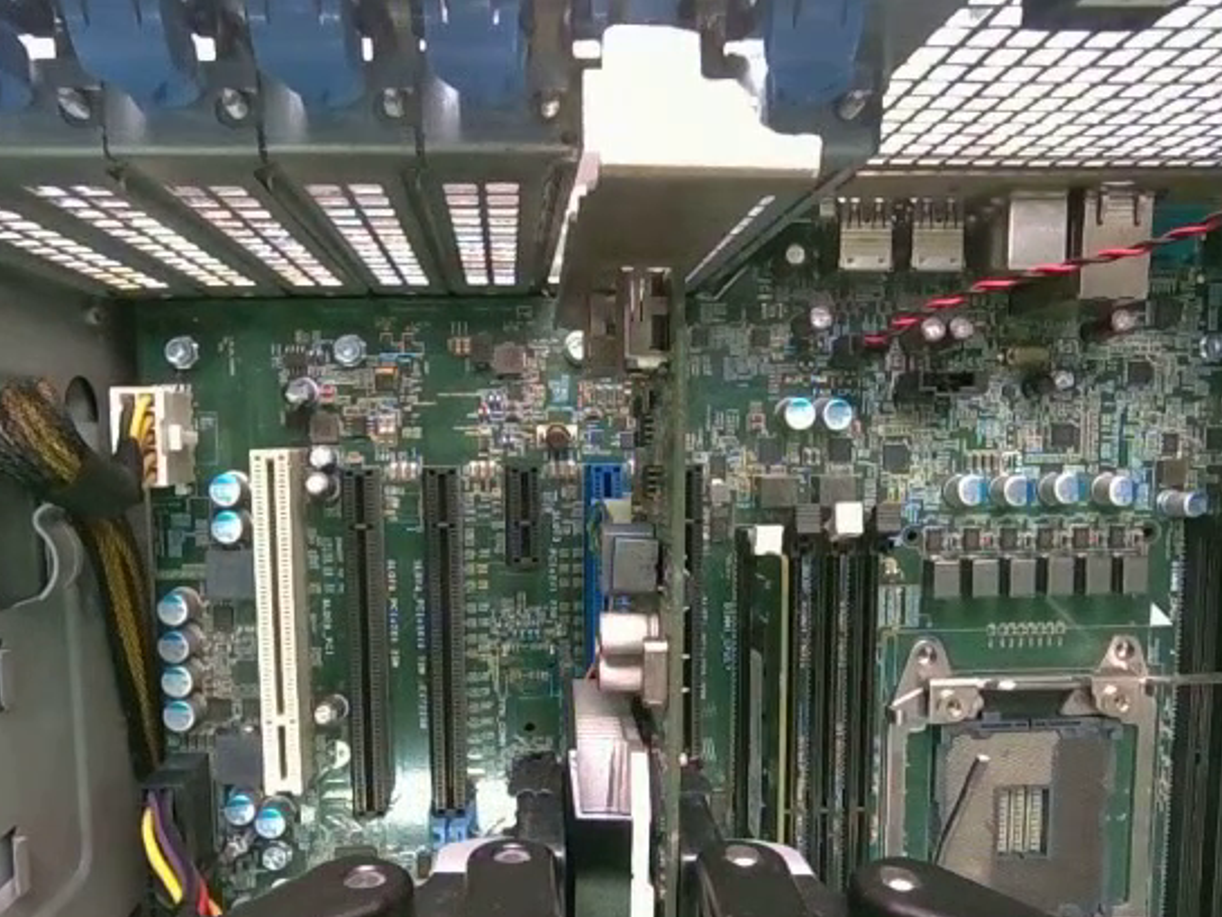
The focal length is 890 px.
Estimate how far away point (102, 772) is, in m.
0.210
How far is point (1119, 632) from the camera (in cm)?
24.1
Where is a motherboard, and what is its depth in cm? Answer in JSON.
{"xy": [931, 524], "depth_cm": 23.5}
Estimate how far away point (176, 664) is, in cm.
22.2
